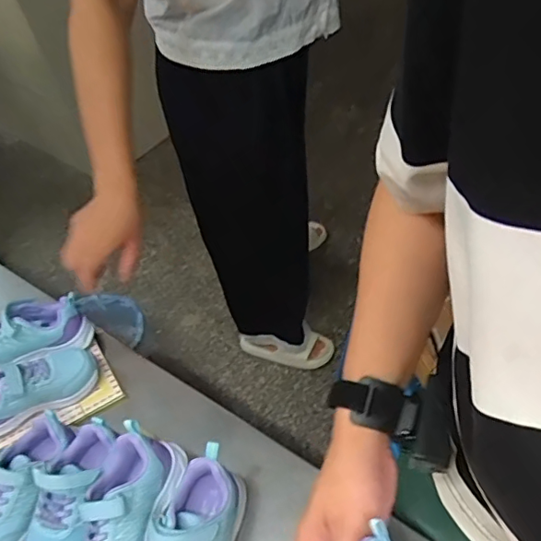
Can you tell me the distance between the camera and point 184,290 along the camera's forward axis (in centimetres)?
181.0

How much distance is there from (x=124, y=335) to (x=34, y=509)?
88.1 centimetres

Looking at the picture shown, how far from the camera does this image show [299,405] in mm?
1433

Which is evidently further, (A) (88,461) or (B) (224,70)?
(B) (224,70)

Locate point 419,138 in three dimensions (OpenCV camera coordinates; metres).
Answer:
(0.082, -0.069, 0.300)

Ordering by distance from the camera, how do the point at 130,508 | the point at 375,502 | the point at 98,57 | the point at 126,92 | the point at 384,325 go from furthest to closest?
the point at 126,92, the point at 98,57, the point at 130,508, the point at 384,325, the point at 375,502

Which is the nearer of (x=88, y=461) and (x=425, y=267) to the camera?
(x=425, y=267)

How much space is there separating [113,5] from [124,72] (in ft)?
0.32

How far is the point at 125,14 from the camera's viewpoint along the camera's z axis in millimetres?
732

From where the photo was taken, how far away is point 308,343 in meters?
1.49

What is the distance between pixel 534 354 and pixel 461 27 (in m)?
0.14

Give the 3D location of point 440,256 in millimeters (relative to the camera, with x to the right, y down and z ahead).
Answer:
(124, -8, 386)

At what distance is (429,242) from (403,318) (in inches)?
2.26

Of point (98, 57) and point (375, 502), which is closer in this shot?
point (375, 502)

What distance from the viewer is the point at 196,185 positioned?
3.122ft

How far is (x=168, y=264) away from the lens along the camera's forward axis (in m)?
1.89

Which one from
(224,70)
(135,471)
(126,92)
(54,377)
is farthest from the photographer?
(224,70)

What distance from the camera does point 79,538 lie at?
0.53 meters

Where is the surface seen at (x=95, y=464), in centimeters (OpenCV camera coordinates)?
(-19.5, 21.9, 58.8)

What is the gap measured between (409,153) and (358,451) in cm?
19.6

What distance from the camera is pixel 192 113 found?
36.29 inches

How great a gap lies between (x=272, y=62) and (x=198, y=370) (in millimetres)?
920

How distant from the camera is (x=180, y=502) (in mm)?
531
